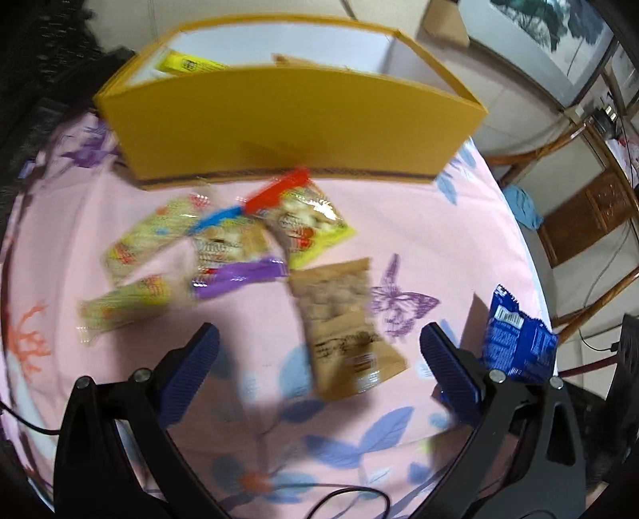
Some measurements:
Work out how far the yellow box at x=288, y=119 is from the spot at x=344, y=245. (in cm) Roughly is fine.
Somewhere around 11 centimeters.

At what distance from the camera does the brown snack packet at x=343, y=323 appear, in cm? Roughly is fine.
Approximately 15 centimeters.

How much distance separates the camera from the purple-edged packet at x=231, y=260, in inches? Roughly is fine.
7 inches from the camera.

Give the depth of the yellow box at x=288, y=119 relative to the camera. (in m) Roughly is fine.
The camera is 0.16 meters from the yellow box at x=288, y=119.

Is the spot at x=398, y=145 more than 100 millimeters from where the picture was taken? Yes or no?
yes

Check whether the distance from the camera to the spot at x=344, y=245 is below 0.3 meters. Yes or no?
yes

